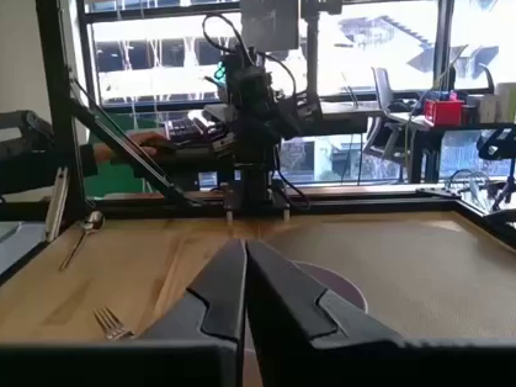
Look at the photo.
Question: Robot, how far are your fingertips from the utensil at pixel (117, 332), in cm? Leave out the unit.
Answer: 36

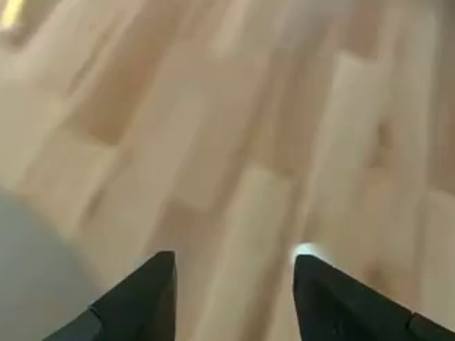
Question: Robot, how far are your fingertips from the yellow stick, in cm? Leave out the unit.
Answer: 31

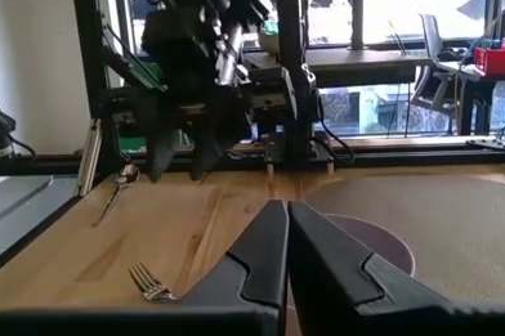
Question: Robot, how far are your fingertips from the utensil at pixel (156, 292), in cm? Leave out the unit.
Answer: 35

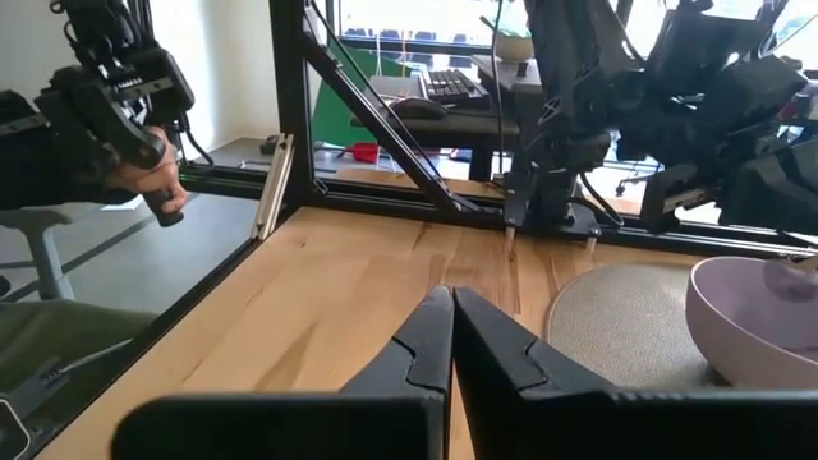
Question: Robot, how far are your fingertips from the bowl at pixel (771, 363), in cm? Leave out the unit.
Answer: 30

